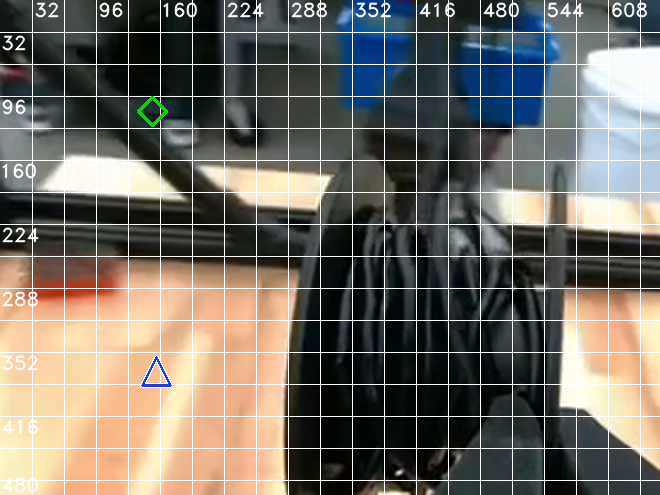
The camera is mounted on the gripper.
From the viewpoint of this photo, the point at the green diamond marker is 261 cm away.
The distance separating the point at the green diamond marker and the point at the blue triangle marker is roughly 214 cm.
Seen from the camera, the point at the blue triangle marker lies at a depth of 57 cm.
